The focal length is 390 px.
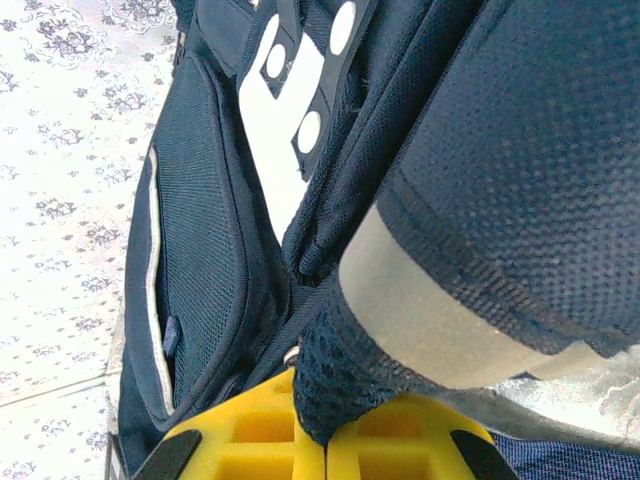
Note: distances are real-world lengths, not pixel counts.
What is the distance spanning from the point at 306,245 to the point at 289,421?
0.067m

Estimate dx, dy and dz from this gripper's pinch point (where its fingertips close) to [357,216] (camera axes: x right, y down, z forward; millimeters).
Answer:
(9, -42, 20)

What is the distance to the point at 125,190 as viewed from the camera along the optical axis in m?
0.572

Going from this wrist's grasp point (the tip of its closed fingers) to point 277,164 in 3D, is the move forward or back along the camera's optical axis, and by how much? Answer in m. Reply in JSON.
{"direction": "forward", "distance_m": 0.065}

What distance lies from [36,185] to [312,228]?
52.3 centimetres

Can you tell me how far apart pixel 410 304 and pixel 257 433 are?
0.133ft

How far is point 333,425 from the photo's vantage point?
2.42 inches

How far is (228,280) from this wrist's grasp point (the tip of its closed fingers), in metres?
0.092

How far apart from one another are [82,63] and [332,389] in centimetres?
50.6

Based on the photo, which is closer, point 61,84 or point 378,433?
point 378,433

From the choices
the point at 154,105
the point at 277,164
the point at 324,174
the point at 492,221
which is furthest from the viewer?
the point at 154,105

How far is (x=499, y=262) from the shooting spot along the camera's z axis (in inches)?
1.85

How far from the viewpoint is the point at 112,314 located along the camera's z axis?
75.1cm

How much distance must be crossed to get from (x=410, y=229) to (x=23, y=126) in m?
0.541

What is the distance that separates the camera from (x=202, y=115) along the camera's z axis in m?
0.240

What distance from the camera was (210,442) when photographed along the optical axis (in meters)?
0.061

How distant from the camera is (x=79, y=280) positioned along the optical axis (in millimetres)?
646

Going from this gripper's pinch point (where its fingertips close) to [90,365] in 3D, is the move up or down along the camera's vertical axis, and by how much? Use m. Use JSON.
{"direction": "down", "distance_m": 0.232}

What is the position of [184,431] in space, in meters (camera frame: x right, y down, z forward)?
(-0.023, 0.032, 0.064)

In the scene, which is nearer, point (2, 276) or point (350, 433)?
point (350, 433)

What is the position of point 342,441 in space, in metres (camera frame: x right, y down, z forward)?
(0.003, 0.032, 0.061)

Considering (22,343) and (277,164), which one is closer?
(277,164)

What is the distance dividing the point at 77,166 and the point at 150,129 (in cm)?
10.5

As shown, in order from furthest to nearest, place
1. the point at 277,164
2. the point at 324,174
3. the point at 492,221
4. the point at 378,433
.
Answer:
the point at 277,164 > the point at 324,174 > the point at 378,433 > the point at 492,221

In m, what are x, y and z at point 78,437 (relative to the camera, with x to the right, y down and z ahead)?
(-0.489, 0.397, 0.779)

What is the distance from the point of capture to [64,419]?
0.787 meters

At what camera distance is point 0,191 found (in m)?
0.479
